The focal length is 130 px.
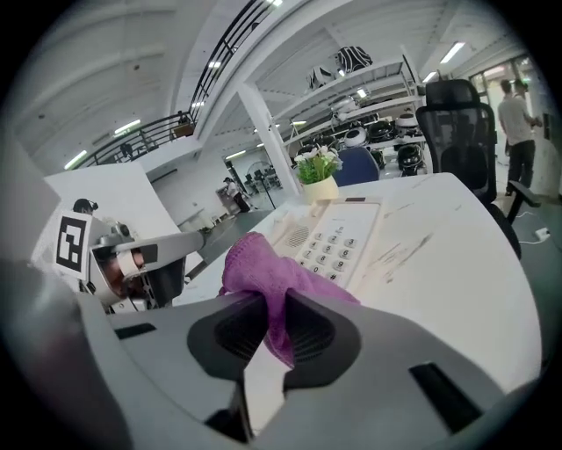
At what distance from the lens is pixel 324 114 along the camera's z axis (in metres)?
5.13

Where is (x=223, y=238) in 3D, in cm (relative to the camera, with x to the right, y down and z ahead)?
(-139.1, 38.4, 316.6)

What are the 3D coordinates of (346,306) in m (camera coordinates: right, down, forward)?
(0.041, 0.051, 0.068)

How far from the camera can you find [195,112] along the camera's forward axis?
2.94 metres

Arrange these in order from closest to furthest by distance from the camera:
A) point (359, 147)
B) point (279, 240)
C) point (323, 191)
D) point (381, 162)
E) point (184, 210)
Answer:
point (279, 240), point (323, 191), point (359, 147), point (381, 162), point (184, 210)

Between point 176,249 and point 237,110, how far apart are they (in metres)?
3.72

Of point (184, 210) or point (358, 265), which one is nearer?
point (358, 265)

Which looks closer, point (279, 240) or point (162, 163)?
point (279, 240)

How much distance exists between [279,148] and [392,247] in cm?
219.1

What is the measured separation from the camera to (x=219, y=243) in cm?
300.6

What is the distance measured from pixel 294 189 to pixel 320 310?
7.510 ft

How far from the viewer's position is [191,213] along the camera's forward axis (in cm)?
423.7

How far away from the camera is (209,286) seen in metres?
0.32

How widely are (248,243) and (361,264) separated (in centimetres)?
13.8

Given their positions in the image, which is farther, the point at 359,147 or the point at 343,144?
the point at 343,144

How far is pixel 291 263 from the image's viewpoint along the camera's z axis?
0.11 metres

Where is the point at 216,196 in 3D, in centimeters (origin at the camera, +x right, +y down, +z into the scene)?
(-244.4, -104.5, 485.2)

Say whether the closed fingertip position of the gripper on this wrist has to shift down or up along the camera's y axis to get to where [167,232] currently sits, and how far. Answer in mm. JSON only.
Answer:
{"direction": "down", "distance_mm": 99}

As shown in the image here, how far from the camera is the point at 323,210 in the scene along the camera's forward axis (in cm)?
27.1

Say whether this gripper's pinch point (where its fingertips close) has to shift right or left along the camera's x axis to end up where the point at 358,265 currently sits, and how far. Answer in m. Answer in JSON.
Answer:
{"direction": "right", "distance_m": 0.105}

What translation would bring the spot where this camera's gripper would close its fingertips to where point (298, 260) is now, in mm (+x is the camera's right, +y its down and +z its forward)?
(38, 8, 105)

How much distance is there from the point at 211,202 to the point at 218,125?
2.88 m

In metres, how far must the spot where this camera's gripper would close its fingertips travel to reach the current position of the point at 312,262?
0.10

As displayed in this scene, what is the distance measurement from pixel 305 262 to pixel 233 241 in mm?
2766

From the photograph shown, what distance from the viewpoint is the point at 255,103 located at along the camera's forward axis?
1.63m

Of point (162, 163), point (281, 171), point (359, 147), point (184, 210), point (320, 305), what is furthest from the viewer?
point (184, 210)

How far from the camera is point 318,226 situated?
0.795 ft
